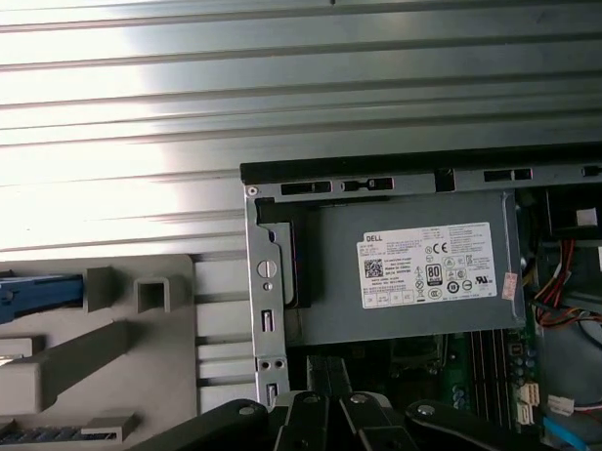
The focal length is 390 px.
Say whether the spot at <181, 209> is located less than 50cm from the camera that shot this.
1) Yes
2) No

1

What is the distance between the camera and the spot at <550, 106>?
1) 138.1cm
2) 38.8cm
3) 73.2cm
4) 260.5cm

2

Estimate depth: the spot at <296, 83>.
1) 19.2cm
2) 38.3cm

2

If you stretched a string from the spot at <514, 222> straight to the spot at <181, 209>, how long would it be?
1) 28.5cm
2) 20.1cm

1

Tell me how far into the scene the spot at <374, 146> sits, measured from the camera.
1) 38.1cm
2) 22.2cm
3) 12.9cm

1

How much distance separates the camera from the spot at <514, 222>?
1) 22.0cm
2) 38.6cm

1

